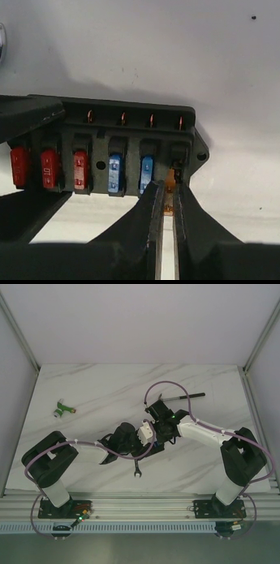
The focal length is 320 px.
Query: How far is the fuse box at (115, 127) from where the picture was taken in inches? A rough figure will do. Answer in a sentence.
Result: That's 6 in.
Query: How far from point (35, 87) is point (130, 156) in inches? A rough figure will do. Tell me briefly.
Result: Somewhere around 3 in.
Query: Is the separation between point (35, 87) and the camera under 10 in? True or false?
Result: true
